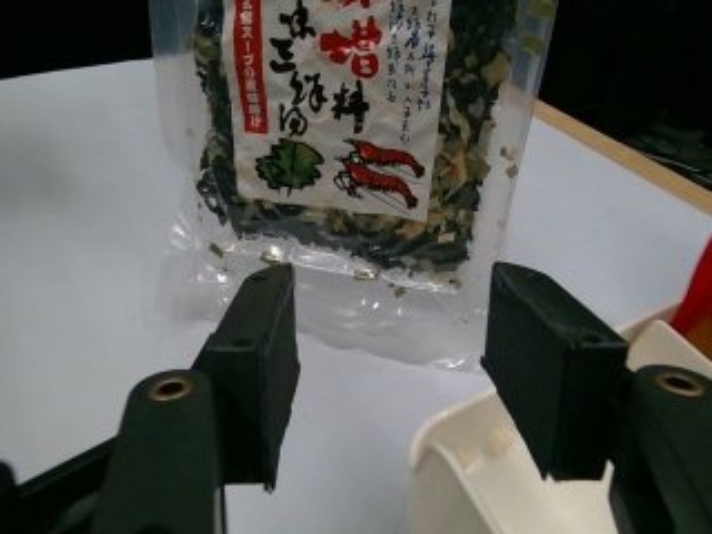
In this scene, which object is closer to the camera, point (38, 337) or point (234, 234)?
point (38, 337)

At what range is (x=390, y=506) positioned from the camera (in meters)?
0.214

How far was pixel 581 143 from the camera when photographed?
1.625 ft

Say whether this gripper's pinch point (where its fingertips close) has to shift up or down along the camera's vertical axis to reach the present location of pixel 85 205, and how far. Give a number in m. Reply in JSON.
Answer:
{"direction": "up", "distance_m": 0.054}

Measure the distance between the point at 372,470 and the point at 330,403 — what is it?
1.59 inches

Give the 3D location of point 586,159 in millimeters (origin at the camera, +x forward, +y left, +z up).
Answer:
(440, -209, 98)

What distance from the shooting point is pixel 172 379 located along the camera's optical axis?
0.068 metres

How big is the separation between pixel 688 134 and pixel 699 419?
7.654 feet

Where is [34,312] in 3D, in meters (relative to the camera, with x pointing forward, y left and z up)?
(0.281, 0.190, -0.027)

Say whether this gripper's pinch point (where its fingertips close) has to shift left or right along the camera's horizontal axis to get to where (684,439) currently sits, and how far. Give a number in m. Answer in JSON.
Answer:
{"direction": "right", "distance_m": 0.030}

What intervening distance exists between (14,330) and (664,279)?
1.352 ft

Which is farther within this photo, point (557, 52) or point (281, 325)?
point (557, 52)

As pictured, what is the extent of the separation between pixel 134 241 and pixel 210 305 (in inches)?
3.33

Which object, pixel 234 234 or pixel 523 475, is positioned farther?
pixel 234 234

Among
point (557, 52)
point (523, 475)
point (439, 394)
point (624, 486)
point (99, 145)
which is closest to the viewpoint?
point (624, 486)

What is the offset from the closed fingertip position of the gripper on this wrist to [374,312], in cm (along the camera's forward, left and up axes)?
(18.2, -0.4, -1.9)

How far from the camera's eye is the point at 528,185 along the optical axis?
1.329 feet

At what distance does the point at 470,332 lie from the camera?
288mm

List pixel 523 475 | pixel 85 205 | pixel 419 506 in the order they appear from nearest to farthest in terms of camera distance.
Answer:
pixel 419 506
pixel 523 475
pixel 85 205

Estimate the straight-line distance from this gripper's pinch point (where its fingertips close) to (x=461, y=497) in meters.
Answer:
0.064

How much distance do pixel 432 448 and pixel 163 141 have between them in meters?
0.375

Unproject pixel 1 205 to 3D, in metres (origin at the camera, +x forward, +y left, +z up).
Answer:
(0.348, 0.260, 0.045)

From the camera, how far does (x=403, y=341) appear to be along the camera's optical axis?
0.923 feet

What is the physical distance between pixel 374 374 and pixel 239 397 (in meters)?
0.198

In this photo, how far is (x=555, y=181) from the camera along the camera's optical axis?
1.349 feet

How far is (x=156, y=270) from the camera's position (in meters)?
0.312

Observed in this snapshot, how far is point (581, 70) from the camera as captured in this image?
1.500 meters
